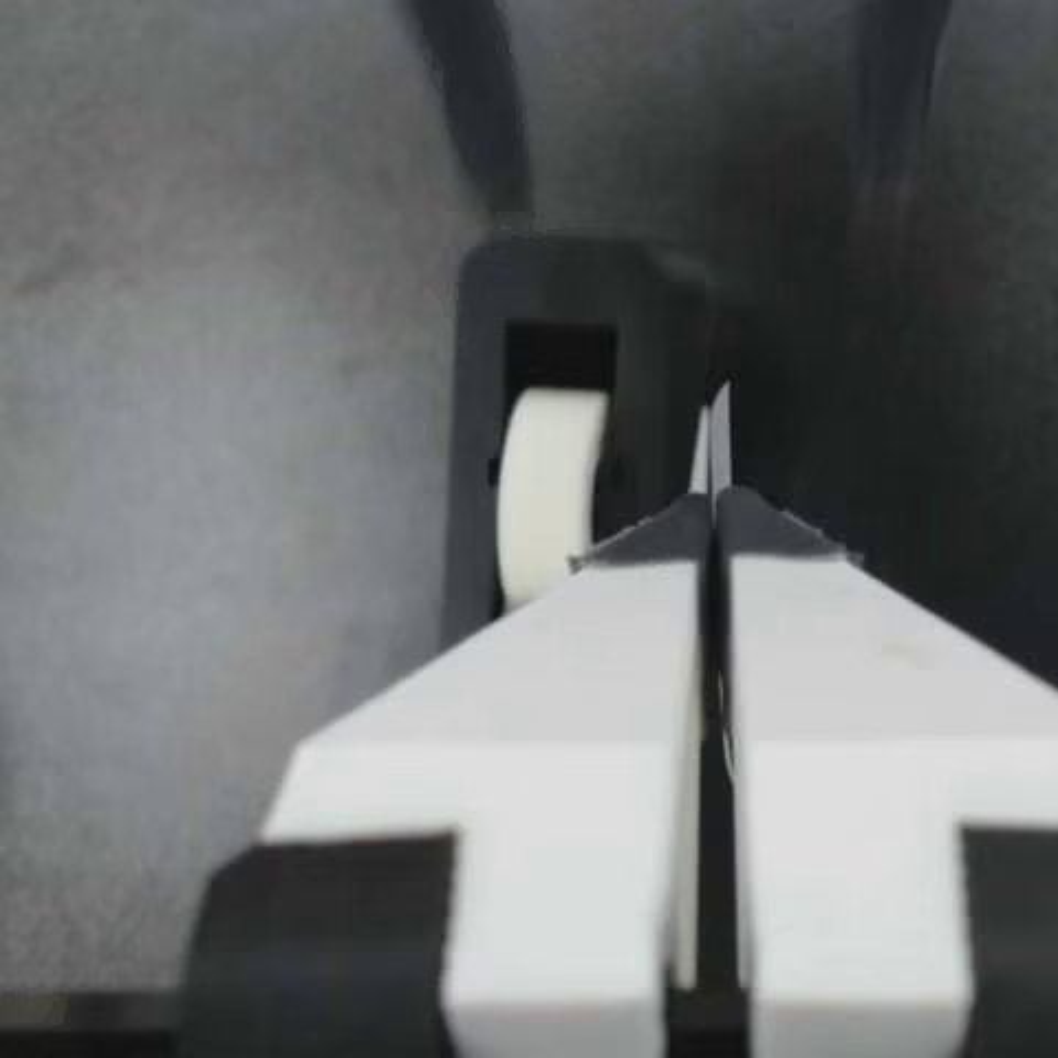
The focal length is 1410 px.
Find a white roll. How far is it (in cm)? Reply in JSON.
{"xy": [552, 457], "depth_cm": 31.8}
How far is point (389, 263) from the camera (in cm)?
39.8
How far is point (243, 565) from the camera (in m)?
0.387
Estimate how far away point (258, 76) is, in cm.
41.2
